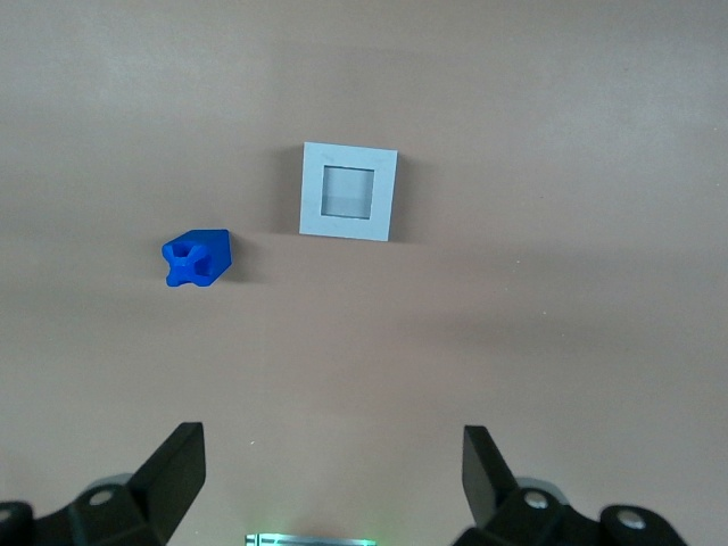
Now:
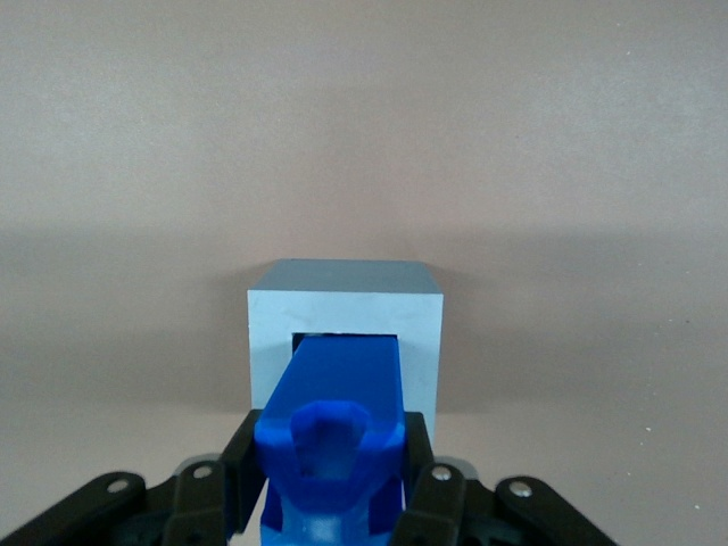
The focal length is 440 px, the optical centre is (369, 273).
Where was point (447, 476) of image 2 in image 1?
on the gripper
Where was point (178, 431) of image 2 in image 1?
[247, 240]
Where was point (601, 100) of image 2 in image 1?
[495, 63]
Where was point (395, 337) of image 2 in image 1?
[373, 171]
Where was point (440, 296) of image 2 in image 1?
[395, 151]
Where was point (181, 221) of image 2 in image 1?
[260, 115]
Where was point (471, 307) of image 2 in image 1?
[418, 177]
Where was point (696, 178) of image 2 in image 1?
[547, 111]
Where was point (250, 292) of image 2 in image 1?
[305, 142]
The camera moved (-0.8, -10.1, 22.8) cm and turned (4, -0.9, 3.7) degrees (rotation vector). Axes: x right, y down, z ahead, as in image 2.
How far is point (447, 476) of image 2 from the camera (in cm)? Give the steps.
Match in image 1: it moves with the camera, so can't triangulate
Estimated depth ≈ 10.4 cm
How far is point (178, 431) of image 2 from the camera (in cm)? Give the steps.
Match in image 1: (247, 240)
Lens distortion: small
With the camera's turn undone = (247, 240) rotated by (-4, 0.9, -3.7) degrees = (254, 278)
Parallax in y = 278 - 431 = -153 px
Pixels from centre = 278 - 273 = 5 px
Depth = (focal length · move down - pixels from centre · move ahead) / parallax = (440 · (-10.1) - 5 · 22.8) / (-153) = (-4444 - 114) / (-153) = -4558 / (-153) = 29.8 cm
